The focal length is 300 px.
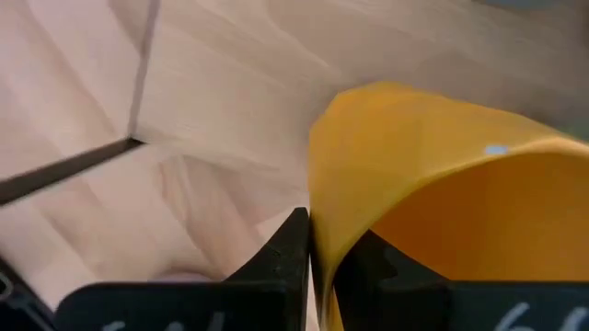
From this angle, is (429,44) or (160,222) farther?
(160,222)

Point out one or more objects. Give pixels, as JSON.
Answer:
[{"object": "orange mug", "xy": [442, 175]}]

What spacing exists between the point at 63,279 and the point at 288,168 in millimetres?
228

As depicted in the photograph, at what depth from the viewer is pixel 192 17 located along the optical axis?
0.503ft

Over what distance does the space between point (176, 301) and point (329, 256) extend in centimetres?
4.7

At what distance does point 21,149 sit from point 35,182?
0.086 feet

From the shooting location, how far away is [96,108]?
0.690 feet

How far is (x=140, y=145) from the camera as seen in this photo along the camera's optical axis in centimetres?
21.9

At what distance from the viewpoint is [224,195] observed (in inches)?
9.13

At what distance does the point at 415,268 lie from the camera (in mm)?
63

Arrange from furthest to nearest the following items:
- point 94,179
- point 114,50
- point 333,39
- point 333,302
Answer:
point 94,179 > point 114,50 > point 333,39 > point 333,302

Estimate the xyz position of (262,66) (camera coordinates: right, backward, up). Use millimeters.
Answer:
(-17, -162, 55)

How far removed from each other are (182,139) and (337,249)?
0.129 m

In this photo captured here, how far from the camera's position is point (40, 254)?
24.5cm

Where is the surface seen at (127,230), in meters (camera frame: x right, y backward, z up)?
(-0.134, -0.239, -0.050)

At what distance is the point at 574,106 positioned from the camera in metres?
0.178

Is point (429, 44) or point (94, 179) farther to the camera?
point (94, 179)

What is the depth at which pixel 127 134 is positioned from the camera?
21.7cm
